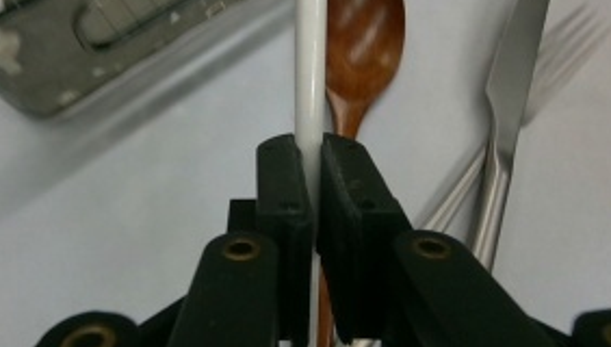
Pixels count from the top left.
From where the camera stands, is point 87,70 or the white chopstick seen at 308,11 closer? the white chopstick seen at 308,11
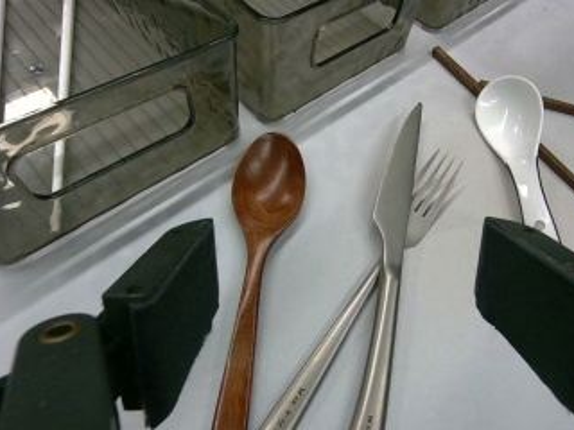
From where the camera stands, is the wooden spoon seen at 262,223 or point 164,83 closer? point 164,83
